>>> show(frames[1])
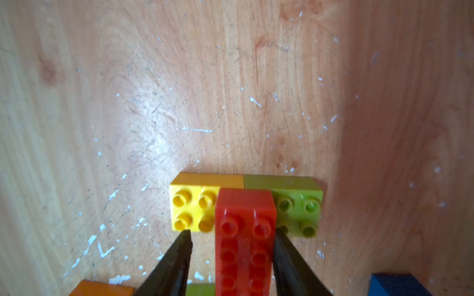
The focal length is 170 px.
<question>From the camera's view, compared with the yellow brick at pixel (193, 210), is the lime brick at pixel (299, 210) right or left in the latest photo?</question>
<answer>right</answer>
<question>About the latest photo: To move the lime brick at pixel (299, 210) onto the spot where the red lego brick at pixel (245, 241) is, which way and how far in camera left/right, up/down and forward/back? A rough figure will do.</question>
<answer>left 4 cm / down 1 cm / back 2 cm</answer>
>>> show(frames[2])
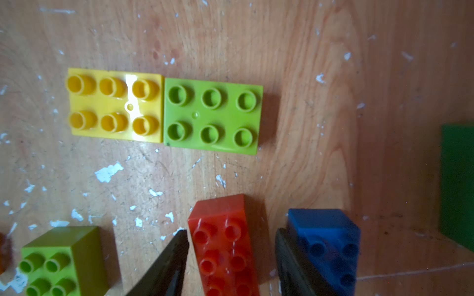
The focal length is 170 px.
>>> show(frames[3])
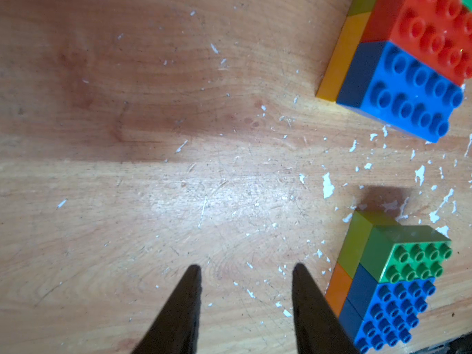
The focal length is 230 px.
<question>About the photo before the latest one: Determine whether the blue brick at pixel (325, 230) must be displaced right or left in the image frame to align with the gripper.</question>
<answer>left</answer>
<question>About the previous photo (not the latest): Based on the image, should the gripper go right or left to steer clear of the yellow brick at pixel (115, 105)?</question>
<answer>right</answer>
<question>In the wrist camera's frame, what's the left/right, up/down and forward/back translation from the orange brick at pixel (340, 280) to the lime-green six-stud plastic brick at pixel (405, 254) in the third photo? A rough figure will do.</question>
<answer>right 3 cm / up 4 cm / back 4 cm</answer>
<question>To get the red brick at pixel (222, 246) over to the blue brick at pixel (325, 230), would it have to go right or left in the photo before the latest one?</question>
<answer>right</answer>
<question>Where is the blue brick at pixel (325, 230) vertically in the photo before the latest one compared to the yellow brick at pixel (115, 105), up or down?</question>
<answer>down</answer>
